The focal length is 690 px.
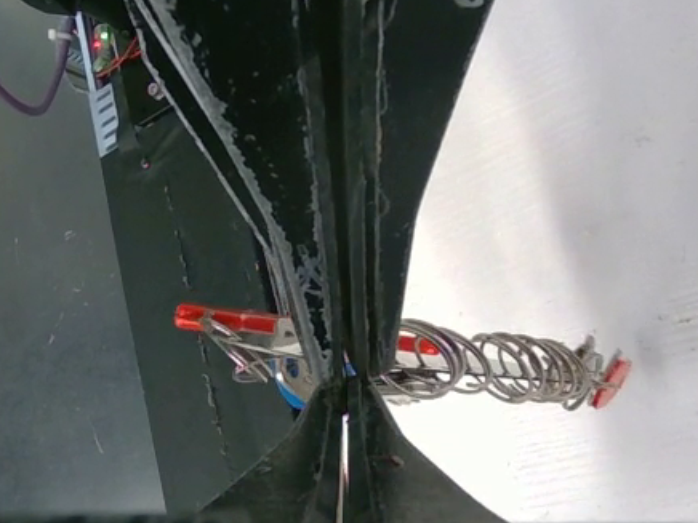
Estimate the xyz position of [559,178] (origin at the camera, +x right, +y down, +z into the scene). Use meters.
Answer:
(0.117, -0.046, 0.386)

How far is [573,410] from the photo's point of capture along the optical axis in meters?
0.366

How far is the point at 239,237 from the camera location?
0.491 metres

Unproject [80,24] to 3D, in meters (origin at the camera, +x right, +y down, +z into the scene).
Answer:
(-0.219, -0.193, 0.578)

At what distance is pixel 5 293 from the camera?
62.2 centimetres

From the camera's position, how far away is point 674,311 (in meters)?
0.350

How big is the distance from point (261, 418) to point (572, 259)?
9.09 inches

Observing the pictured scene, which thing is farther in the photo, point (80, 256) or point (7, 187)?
point (7, 187)

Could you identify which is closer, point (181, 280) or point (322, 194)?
point (322, 194)

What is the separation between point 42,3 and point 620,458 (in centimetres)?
48.0

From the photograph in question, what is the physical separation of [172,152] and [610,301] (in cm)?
33.6

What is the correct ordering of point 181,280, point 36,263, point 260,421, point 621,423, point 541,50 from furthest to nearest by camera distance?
point 36,263, point 181,280, point 260,421, point 541,50, point 621,423

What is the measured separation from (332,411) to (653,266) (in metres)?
0.290

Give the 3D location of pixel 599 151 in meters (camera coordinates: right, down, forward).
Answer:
(0.136, -0.059, 0.378)

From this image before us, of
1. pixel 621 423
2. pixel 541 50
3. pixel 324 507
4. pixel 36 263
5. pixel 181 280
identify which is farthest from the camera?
pixel 36 263

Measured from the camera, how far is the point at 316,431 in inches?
4.26

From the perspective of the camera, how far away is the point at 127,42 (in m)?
0.557

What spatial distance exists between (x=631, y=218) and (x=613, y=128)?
0.050 m

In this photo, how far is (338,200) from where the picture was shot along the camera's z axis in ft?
0.351

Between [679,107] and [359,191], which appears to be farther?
[679,107]

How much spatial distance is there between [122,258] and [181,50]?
19.26 inches

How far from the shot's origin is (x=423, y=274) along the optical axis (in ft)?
1.381

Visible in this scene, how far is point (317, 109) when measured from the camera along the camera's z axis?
0.098 meters
